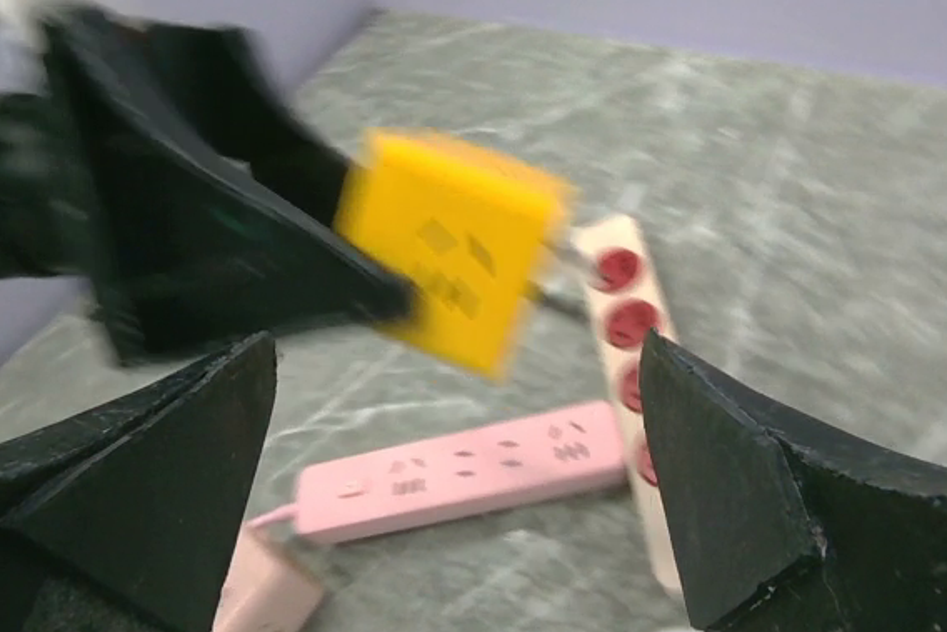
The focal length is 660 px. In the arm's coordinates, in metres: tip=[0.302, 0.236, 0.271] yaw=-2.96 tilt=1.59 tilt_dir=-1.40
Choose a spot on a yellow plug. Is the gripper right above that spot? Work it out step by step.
Yellow plug: at (447, 210)
Where the gripper would land: (633, 623)
Gap right in the image ≈ -0.005 m
Gap up in the image ≈ 0.052 m
Image right, in the arm's axes = (cos(yaw), sin(yaw)) = (cos(-2.96), sin(-2.96)) = (-0.984, -0.181)
Image up, in the arm's axes = (-sin(yaw), cos(yaw)) = (0.181, -0.984)
Move = gap right * image right + gap up * image up = -0.005 * (-0.984, -0.181) + 0.052 * (0.181, -0.984) = (0.014, -0.050) m
New position = tip + move = (0.302, 0.236) + (0.014, -0.050) = (0.316, 0.186) m
Length of the move = sqrt(0.014^2 + (-0.050)^2) = 0.052 m
Lined up (within 0.02 m)? 0.052 >= 0.02, so no
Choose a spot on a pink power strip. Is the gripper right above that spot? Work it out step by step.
Pink power strip: at (561, 452)
Where the gripper would land: (633, 623)
Gap right in the image ≈ -0.024 m
Gap up in the image ≈ 0.085 m
Image right, in the arm's axes = (cos(yaw), sin(yaw)) = (cos(-2.96), sin(-2.96)) = (-0.984, -0.181)
Image up, in the arm's axes = (-sin(yaw), cos(yaw)) = (0.181, -0.984)
Move = gap right * image right + gap up * image up = -0.024 * (-0.984, -0.181) + 0.085 * (0.181, -0.984) = (0.039, -0.079) m
New position = tip + move = (0.302, 0.236) + (0.039, -0.079) = (0.341, 0.157) m
Length of the move = sqrt(0.039^2 + (-0.079)^2) = 0.088 m
Lined up (within 0.02 m)? 0.088 >= 0.02, so no
